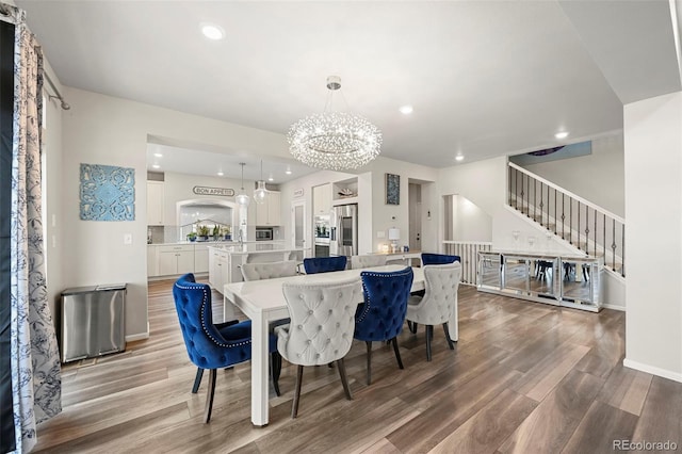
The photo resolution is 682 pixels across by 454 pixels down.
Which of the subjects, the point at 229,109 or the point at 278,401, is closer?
the point at 278,401

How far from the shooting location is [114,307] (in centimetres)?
288

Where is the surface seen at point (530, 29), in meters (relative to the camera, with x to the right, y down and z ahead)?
(1.39, -1.45, 2.05)

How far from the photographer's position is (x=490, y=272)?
5.59 meters

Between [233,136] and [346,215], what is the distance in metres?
3.03

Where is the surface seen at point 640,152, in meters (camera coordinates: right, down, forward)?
(2.71, -0.67, 2.52)

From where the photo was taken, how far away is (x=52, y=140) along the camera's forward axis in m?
2.63

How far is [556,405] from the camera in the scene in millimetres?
2023

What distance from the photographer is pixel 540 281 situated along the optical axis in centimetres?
538

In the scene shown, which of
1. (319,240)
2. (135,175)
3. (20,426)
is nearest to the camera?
(20,426)

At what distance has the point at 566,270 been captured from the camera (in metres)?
5.26

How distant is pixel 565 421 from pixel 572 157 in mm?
6578

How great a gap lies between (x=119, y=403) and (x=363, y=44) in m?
3.30

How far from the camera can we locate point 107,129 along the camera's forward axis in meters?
3.11

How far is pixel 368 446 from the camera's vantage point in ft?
5.42

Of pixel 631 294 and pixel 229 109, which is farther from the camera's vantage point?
pixel 229 109

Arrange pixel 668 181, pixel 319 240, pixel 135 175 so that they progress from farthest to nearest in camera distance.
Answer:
pixel 319 240 → pixel 135 175 → pixel 668 181

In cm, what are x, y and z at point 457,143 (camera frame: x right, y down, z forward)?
(202, -145, 484)

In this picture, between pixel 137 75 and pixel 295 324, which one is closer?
pixel 295 324

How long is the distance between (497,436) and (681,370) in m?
2.00

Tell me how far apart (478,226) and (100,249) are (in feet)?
25.9

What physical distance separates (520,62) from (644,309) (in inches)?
98.0

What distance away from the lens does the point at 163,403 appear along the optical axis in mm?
2070
